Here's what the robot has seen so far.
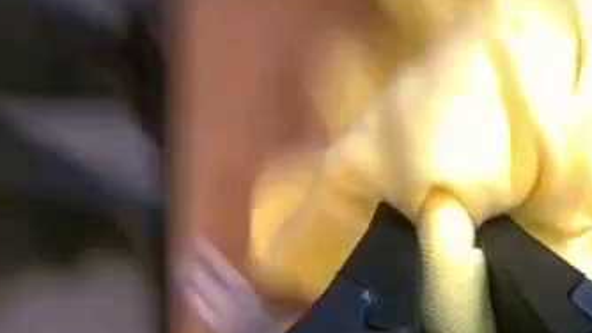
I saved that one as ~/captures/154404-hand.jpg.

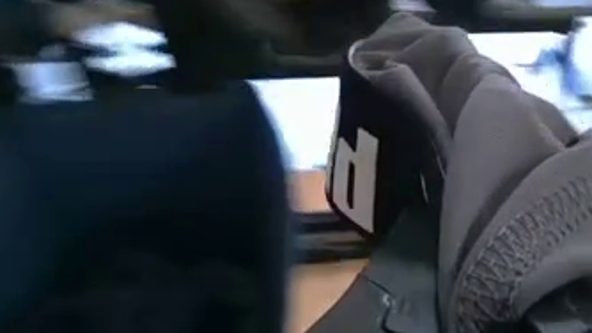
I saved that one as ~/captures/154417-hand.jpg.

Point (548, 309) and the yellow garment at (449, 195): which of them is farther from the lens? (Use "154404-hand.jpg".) The yellow garment at (449, 195)
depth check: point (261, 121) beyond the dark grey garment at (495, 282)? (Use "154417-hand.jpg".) Yep
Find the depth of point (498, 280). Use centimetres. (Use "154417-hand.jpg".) About 7.4cm
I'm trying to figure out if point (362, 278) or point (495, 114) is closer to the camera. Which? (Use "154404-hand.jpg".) Point (362, 278)
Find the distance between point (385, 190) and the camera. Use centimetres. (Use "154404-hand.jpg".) About 10.0cm
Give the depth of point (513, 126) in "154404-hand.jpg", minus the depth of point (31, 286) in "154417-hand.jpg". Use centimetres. -53.3cm
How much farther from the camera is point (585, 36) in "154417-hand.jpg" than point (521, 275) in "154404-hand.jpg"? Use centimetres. 272.2cm
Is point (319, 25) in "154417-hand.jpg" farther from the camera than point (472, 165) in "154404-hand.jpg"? Yep
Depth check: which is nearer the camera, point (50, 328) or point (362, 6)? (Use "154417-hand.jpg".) Point (362, 6)
